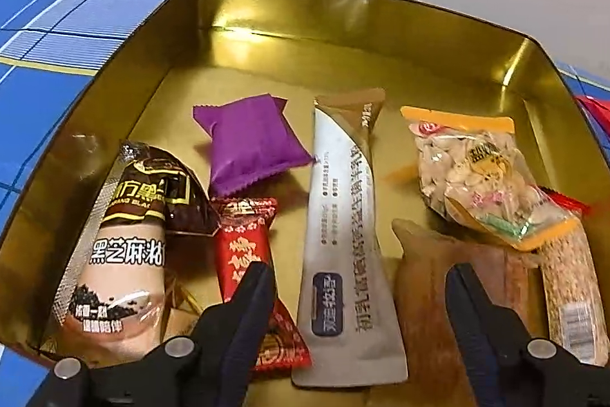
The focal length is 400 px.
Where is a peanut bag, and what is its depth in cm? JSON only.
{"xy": [475, 173], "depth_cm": 19.5}
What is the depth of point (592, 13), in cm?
39.1
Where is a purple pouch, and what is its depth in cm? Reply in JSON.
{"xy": [250, 140], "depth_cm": 19.1}
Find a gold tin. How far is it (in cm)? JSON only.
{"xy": [362, 18], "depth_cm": 29.2}
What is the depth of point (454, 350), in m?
0.14
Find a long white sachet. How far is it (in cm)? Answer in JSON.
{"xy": [346, 231], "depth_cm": 18.1}
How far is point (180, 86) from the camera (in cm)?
24.3
